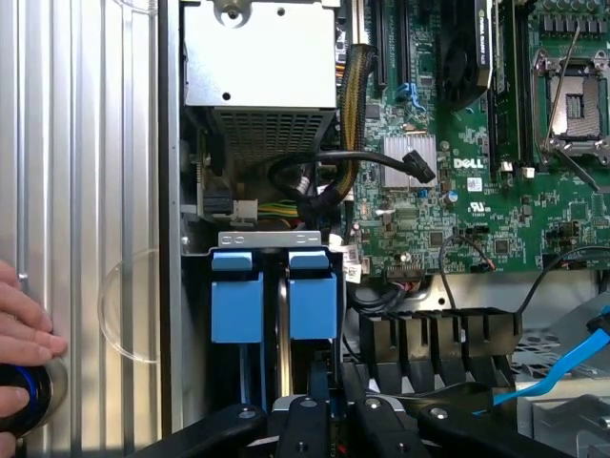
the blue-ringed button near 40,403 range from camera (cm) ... 28
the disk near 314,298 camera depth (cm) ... 16
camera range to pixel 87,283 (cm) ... 31
